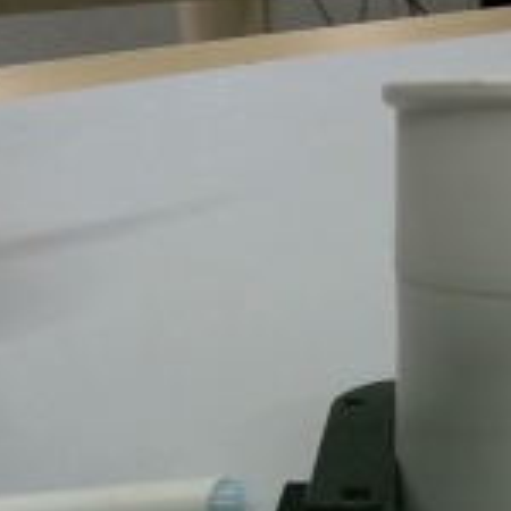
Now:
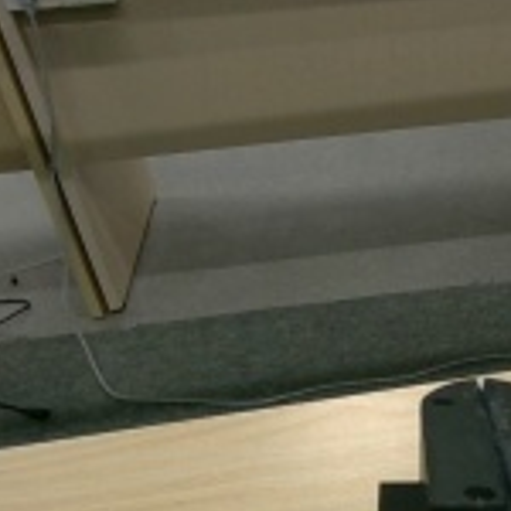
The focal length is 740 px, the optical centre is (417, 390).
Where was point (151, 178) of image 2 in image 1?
out of view
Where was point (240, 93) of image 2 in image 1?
out of view
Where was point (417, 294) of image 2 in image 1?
hidden
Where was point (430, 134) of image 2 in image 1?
[39, 46]
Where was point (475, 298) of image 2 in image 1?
hidden
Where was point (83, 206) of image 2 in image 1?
out of view
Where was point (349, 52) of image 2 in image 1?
out of view
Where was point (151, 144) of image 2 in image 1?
out of view
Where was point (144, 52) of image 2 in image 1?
out of view
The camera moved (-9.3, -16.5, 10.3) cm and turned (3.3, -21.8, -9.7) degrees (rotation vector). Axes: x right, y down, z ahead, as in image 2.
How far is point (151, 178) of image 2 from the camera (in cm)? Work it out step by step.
In image 1: out of view, so can't triangulate
Depth by eye ≈ 198.9 cm
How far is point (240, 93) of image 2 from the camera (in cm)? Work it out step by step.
In image 1: out of view, so can't triangulate
Depth by eye ≈ 133.6 cm
